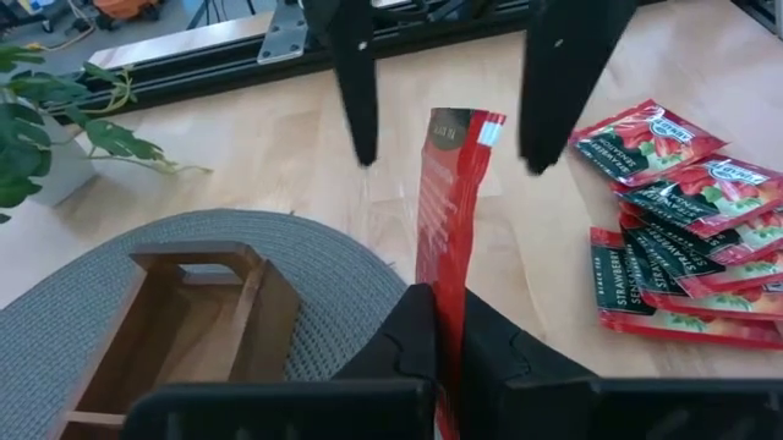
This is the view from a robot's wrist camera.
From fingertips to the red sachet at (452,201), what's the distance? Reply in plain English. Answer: The separation between the fingertips and the red sachet at (452,201) measures 1.5 inches.
